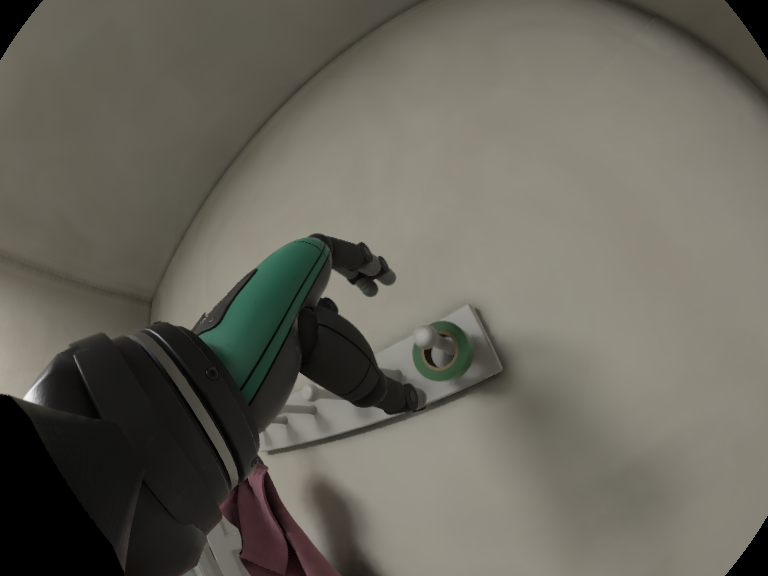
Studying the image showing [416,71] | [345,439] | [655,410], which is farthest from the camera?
[416,71]

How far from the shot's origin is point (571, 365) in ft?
0.789

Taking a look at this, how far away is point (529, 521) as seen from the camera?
20.4 cm

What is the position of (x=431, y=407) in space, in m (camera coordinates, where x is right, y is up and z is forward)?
(0.061, -0.153, 0.317)

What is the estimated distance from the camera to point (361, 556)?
11.59 inches

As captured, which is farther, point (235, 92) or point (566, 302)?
point (235, 92)

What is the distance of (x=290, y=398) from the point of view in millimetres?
430

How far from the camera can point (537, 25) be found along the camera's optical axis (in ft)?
1.123

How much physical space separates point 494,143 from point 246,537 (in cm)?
69.1

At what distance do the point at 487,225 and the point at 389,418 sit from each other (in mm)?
295

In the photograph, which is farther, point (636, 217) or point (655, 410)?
point (636, 217)

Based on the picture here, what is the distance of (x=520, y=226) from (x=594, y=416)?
0.818ft

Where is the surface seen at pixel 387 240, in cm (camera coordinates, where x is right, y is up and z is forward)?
(0.5, 7.5, 41.8)

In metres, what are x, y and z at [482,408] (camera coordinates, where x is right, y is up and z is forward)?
(0.117, -0.143, 0.283)

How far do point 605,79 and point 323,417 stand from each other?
760 millimetres

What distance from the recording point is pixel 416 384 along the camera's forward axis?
0.318 meters

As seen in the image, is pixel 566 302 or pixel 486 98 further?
pixel 486 98

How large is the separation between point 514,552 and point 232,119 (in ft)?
4.843

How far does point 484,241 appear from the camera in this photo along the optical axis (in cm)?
33.3

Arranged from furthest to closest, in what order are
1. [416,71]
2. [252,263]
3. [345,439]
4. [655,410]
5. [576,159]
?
[252,263]
[416,71]
[345,439]
[576,159]
[655,410]

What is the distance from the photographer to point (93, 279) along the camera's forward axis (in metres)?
1.063

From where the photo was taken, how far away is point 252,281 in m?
0.097

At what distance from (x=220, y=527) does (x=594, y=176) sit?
1.973 meters
